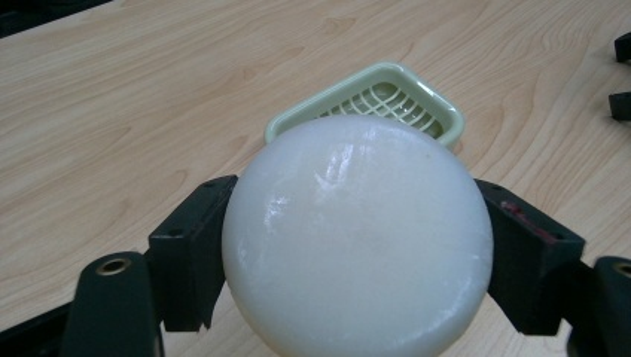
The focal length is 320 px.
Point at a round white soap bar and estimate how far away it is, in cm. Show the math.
Pixel: (357, 240)
Opposite edges: (223, 236), (490, 236)
Span in pixels = 490 - 223 = 267 px
True span ≈ 6.2 cm
Distance from the camera = focal length * true span / span in pixels = 320 * 6.2 / 267 = 7.4 cm
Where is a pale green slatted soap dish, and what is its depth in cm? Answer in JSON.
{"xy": [384, 91], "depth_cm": 24.6}
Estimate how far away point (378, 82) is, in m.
0.242
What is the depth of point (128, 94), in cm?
26.5
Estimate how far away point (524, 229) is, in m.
0.070
